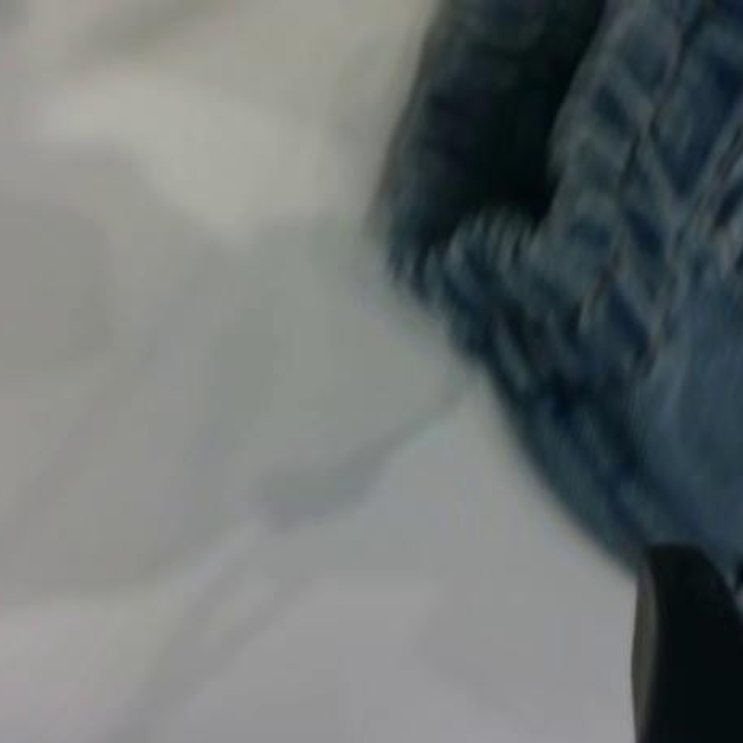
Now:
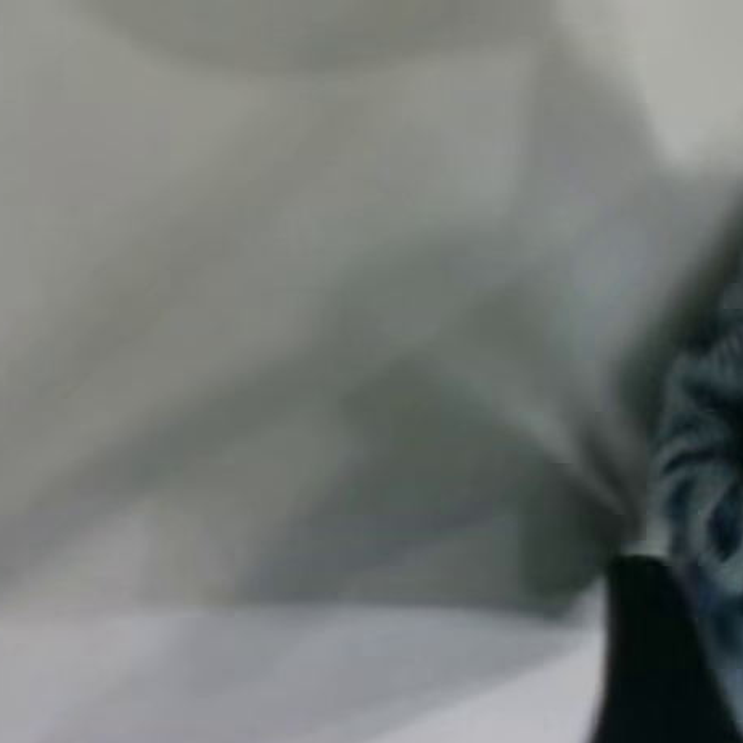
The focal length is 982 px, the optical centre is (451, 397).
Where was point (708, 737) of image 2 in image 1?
on the gripper
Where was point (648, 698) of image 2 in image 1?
on the gripper
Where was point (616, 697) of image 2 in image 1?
on the gripper
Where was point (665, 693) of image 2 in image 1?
on the gripper
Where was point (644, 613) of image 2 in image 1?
on the gripper
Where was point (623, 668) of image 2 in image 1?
on the gripper
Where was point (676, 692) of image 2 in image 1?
on the gripper
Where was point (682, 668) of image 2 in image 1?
on the gripper
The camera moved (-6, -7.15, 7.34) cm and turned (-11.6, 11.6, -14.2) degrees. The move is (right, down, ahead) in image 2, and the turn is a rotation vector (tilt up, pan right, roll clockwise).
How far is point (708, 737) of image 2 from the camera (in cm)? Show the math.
Same point in image 1: it moves with the camera, so can't triangulate
Estimated depth ~ 8.4 cm
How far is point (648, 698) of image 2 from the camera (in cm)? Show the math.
Same point in image 1: it moves with the camera, so can't triangulate
Estimated depth ~ 9.0 cm
